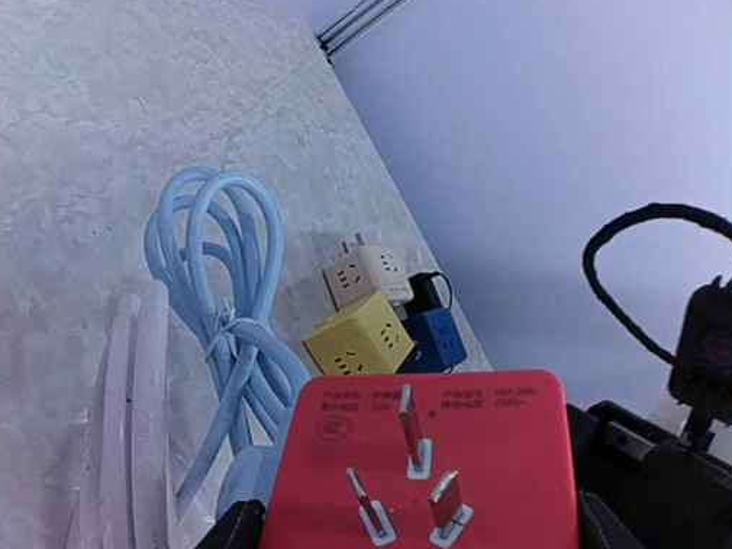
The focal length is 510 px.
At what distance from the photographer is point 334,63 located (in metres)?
0.82

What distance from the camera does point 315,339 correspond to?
1.370 feet

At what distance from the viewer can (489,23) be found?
0.69 metres

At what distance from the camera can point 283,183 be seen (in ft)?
1.65

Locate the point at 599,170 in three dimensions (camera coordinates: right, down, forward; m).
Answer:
(0.319, -0.144, 0.644)

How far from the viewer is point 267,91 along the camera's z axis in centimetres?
55.5

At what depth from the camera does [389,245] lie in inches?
24.51

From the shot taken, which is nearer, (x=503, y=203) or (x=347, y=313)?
(x=347, y=313)

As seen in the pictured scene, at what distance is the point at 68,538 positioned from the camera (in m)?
0.21

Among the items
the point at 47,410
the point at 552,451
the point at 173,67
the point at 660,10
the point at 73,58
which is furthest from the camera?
the point at 660,10

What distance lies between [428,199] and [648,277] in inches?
13.71

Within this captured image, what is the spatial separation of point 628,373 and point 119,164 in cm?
68.4

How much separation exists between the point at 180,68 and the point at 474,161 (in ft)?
1.46

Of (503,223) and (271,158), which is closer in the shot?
(271,158)

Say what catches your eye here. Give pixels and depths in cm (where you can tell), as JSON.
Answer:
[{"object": "blue cable", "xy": [216, 271]}, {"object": "red cube", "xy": [419, 503], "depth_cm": 8.4}]

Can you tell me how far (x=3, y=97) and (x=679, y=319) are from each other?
0.79 meters

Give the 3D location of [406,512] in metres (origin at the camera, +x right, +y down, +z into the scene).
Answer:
(0.007, 0.042, 0.084)

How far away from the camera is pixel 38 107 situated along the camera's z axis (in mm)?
300
